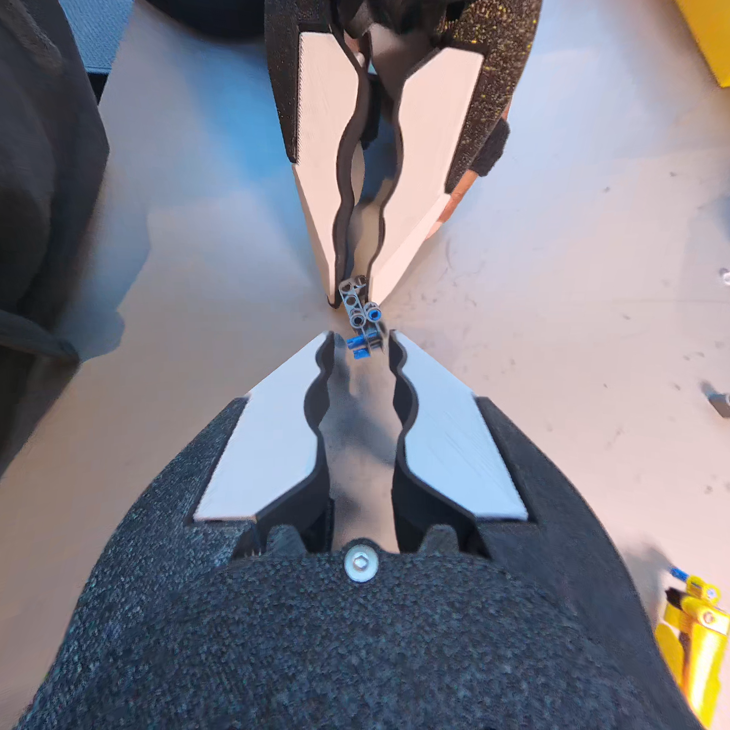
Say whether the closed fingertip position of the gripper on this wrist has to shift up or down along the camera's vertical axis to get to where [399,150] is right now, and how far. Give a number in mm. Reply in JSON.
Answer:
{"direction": "up", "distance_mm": 72}

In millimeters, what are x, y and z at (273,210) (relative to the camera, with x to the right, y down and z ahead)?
(-53, -89, 177)

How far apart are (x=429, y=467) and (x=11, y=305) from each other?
18.3 cm

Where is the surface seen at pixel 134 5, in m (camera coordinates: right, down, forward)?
(-0.148, -0.232, 0.197)

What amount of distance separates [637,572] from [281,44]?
0.279 meters

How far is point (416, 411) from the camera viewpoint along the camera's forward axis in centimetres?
9.0

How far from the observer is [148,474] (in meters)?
0.144

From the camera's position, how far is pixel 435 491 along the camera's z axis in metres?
0.068

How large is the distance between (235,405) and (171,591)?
0.047 m

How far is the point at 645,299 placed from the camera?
18.3 centimetres

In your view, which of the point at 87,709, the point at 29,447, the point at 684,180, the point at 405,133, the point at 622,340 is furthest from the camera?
the point at 684,180

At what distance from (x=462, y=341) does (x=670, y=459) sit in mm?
127

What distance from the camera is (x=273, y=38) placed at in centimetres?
11.3

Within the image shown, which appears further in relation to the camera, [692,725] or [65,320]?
[65,320]

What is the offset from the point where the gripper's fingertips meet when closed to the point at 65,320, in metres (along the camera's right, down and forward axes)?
(-0.152, -0.008, 0.003)

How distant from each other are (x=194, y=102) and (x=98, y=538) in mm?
243

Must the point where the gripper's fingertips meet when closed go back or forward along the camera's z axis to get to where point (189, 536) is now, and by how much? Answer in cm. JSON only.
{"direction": "back", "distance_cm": 9.4}

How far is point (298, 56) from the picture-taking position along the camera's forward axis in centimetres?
11.4

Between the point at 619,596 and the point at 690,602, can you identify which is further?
the point at 690,602

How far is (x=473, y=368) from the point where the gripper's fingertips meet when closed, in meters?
0.063

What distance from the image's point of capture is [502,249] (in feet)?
0.599

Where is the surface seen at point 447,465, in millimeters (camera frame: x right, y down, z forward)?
(20, 24, 73)

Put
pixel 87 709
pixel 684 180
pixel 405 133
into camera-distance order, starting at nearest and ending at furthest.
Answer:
pixel 87 709 → pixel 405 133 → pixel 684 180

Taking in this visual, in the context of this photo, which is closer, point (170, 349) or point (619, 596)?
point (619, 596)

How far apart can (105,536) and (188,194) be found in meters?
0.179

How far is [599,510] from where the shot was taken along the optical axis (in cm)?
15.6

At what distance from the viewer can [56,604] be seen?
0.131 metres
